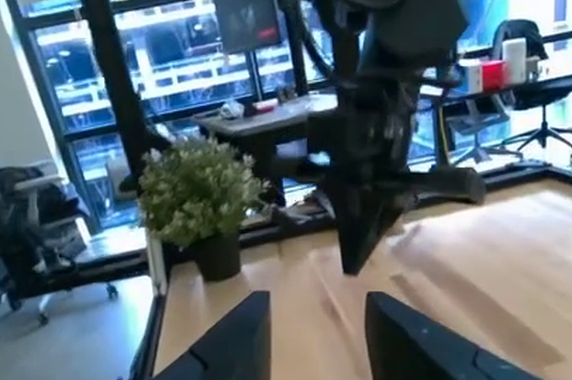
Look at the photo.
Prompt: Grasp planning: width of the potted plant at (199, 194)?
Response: 15.2 cm

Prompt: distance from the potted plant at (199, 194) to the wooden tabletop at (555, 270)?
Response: 47.5 cm

